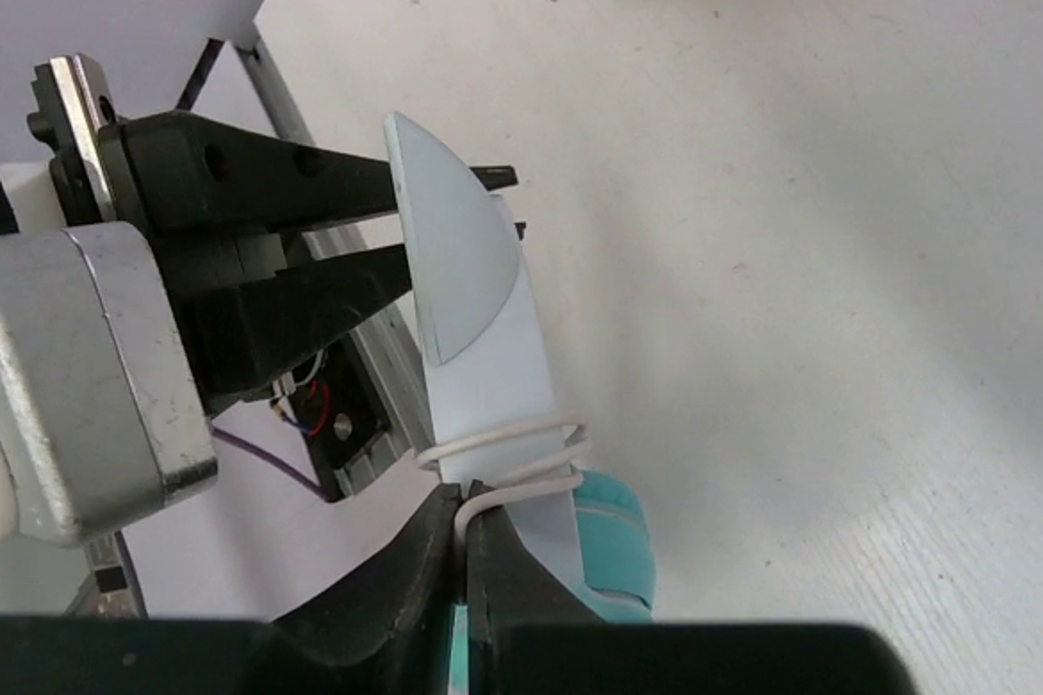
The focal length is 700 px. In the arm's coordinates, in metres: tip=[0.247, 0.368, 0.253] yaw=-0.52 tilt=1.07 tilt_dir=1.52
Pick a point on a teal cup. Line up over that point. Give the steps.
Teal cup: pixel (610, 544)
Going straight down, the gripper lands at: (464, 498)
Offset right in the picture ≈ -0.001 m
Offset up in the picture ≈ -0.018 m
Picture right, in the arm's axes = (cos(yaw), sin(yaw)) = (cos(-0.52), sin(-0.52)) = (0.868, -0.497)
Picture up, in the arm's axes = (-sin(yaw), cos(yaw)) = (0.497, 0.868)
Move = offset right · picture right + offset up · picture up = -0.001 · (0.868, -0.497) + (-0.018) · (0.497, 0.868) = (-0.010, -0.015) m
New position = tip + move = (0.247, 0.368) + (-0.010, -0.015) = (0.237, 0.353) m
Length of the move = √((-0.010)² + (-0.015)²) = 0.018 m
Lined up already (within 0.02 m)? 0.018 < 0.02, so yes
